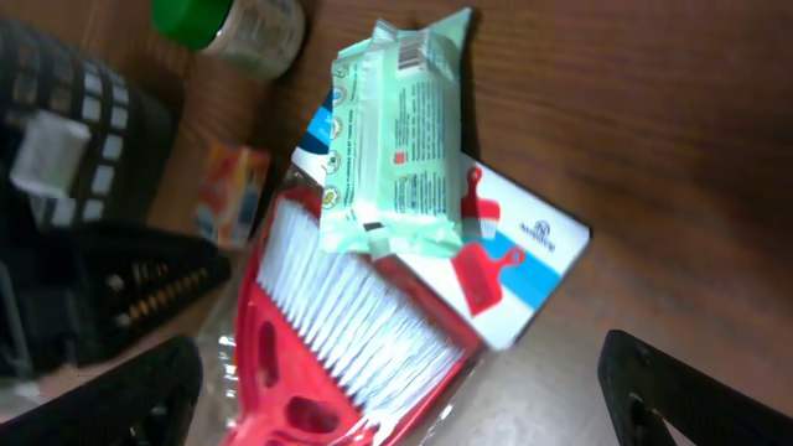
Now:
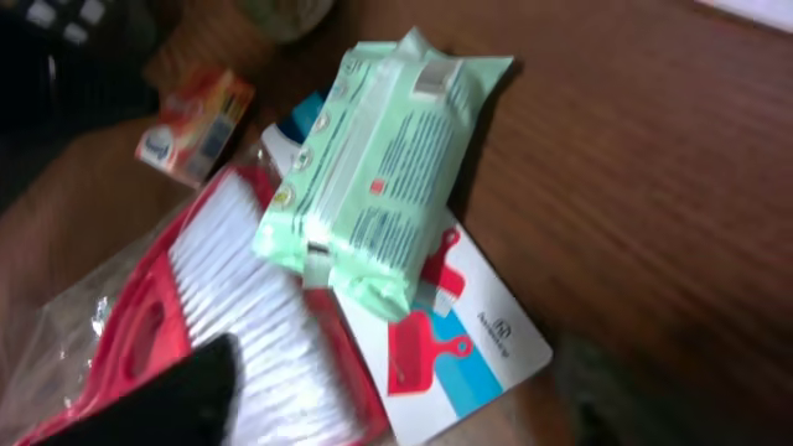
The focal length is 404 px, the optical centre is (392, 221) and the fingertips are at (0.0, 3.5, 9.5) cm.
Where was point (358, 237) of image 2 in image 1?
[400, 203]
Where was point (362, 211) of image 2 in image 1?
[395, 182]
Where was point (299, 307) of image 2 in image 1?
[376, 279]
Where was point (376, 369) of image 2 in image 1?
[454, 301]
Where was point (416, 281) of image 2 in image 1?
[460, 219]
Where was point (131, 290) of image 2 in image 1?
[241, 321]
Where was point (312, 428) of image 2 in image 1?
[423, 363]
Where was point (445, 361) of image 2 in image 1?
[506, 272]
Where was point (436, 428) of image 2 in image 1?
[519, 325]
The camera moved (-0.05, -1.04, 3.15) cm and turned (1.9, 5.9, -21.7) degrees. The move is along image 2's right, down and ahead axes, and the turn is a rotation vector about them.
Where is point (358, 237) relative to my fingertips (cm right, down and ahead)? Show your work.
In image 1: (400, 203)
Lens distortion: small
With the camera's turn undone = (400, 203) rotated by (-1.9, -5.9, 21.7) degrees = (363, 213)
Disparity in y = 213 - 237 = -24 px
Pixels from centre = 213 - 221 = -8 px
Depth = (focal length * move down - pixels from centre * move ahead) / disparity = (404 * (-1.04) - (-8) * 3.15) / (-24) = (-420.16 - (-25.2)) / (-24) = -394.96 / (-24) = 16.5 cm
Right of the camera = (x - centre x) * depth / focal length = (358 - 392) * 16.5 / 404 = -1.4 cm
Down from the camera = (y - centre y) * depth / focal length = (237 - 221) * 16.5 / 404 = 0.7 cm
Offset = (right, down, depth) - fingertips = (-1.4, 0.7, 16.5) - (0.0, 3.5, 9.5) = (-1.4, -2.8, 7.0) cm
Between the fingers? no
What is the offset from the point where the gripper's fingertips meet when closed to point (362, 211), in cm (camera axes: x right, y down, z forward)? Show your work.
In image 1: (395, 182)
Lens distortion: small
With the camera's turn undone = (395, 182) rotated by (-1.9, -5.9, 21.7) degrees = (366, 191)
Disparity in y = 191 - 211 = -20 px
Pixels from centre = 191 - 221 = -30 px
Depth = (focal length * move down - pixels from centre * move ahead) / disparity = (404 * (-1.04) - (-30) * 3.15) / (-20) = (-420.16 - (-94.5)) / (-20) = -325.66 / (-20) = 16.3 cm
Right of the camera = (x - centre x) * depth / focal length = (362 - 392) * 16.3 / 404 = -1.2 cm
Down from the camera = (y - centre y) * depth / focal length = (211 - 221) * 16.3 / 404 = -0.4 cm
Offset = (right, down, depth) - fingertips = (-1.2, -0.4, 16.3) - (0.0, 3.5, 9.5) = (-1.2, -3.9, 6.8) cm
Between the fingers? no
